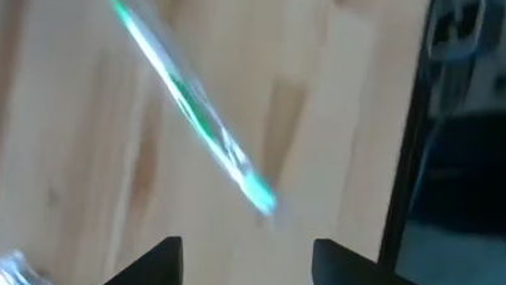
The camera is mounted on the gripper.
Measured from the fingertips, the wrapped green toothbrush at pixel (196, 102) is 0.206 m away.
